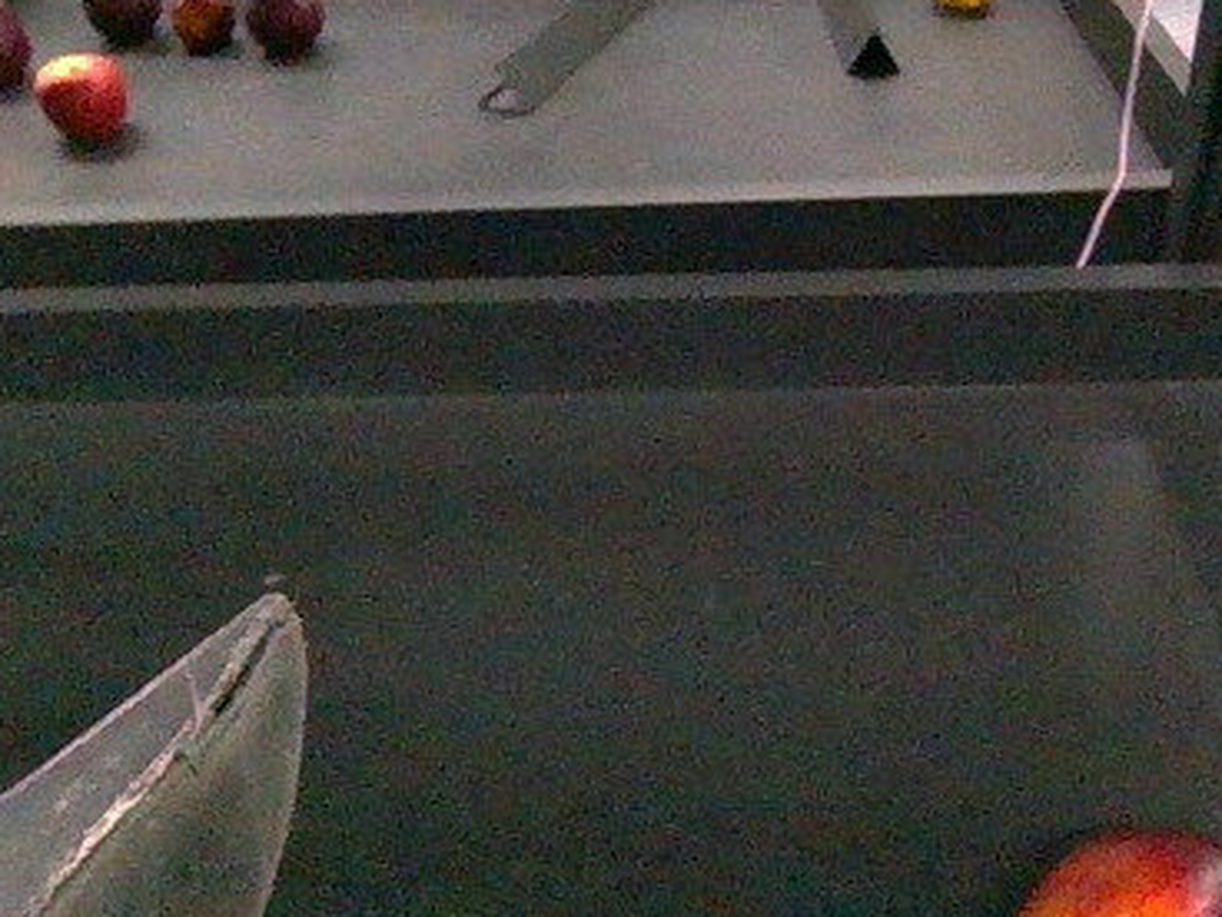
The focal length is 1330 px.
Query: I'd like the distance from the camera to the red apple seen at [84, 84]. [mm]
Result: 1108 mm
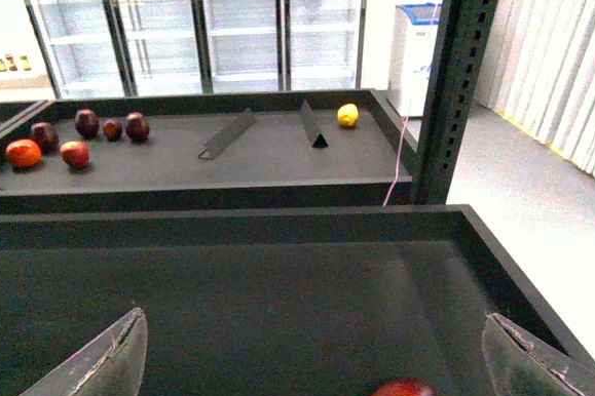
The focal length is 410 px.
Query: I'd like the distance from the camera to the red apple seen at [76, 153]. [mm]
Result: 1108 mm
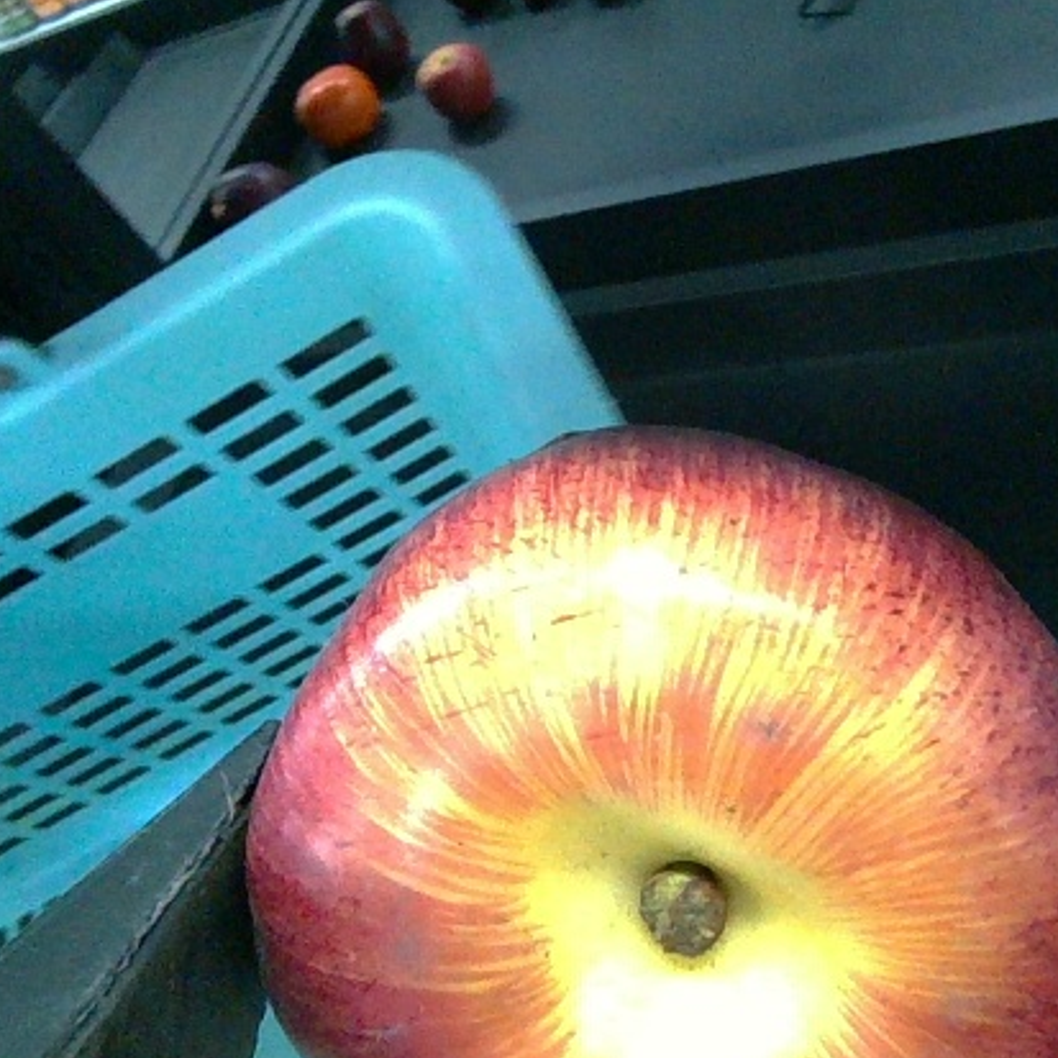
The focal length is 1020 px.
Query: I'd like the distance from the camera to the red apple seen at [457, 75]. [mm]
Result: 971 mm
